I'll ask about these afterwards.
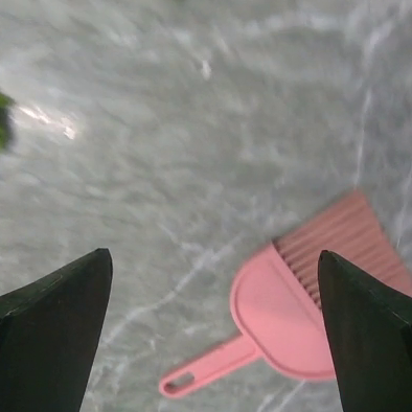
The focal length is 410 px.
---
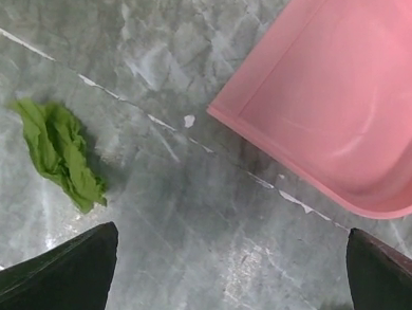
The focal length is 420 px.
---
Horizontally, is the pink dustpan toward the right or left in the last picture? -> Right
